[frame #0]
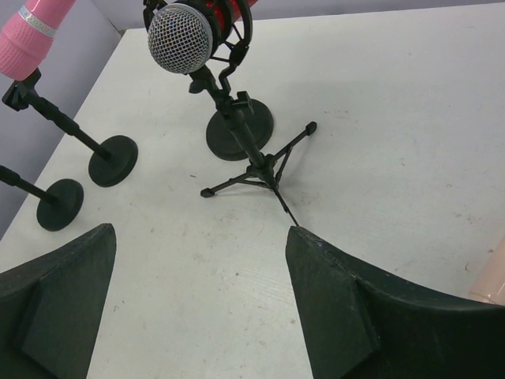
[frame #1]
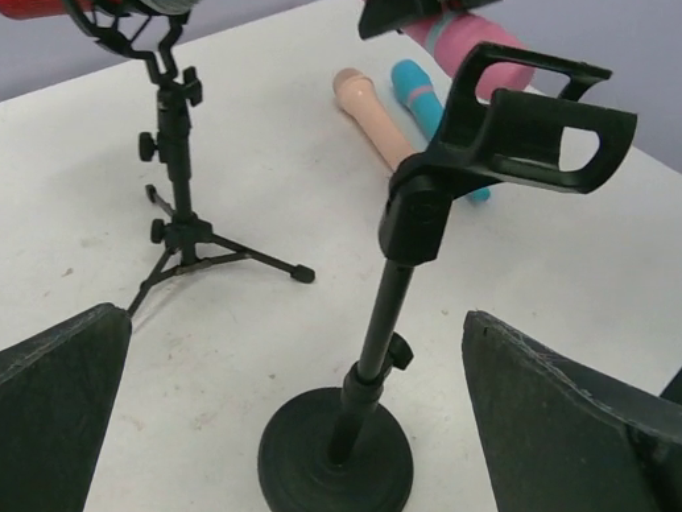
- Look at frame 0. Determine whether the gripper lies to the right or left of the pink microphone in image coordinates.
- right
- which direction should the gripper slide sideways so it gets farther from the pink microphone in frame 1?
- left
